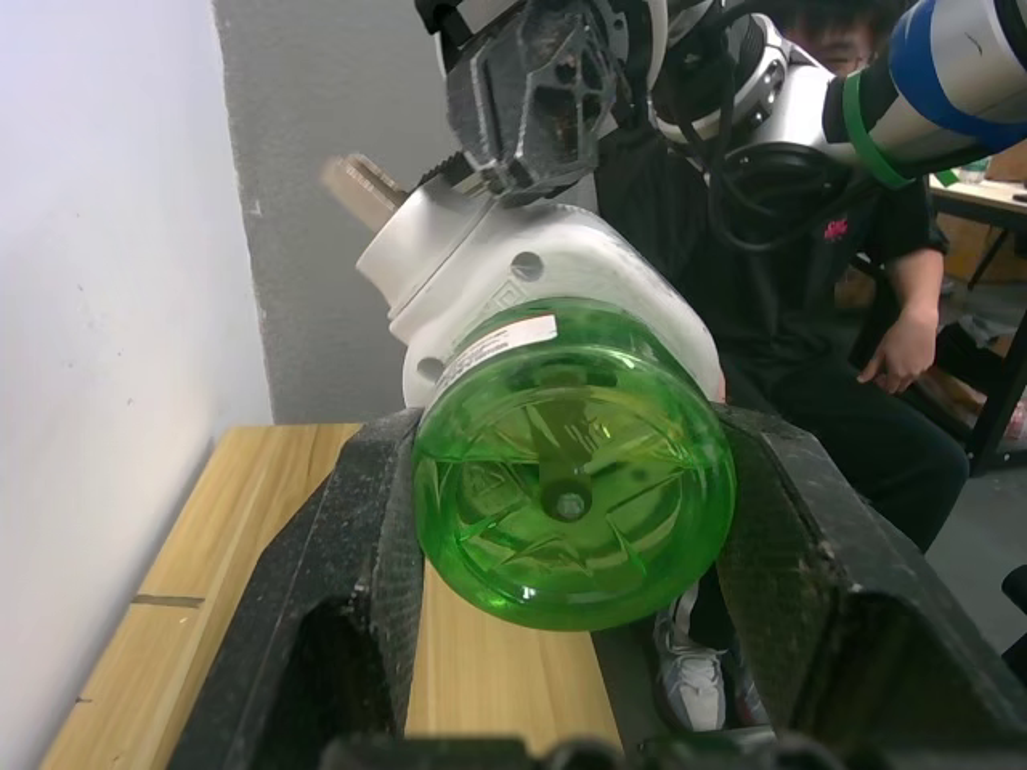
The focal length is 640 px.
Prompt: Width across the translucent green bottle seen at (575,472), please. Answer in cm.
Response: roughly 4.1cm

Prompt: What's the z-distance of the translucent green bottle seen at (575,472) from the camera? Answer in cm.
Response: roughly 8.4cm

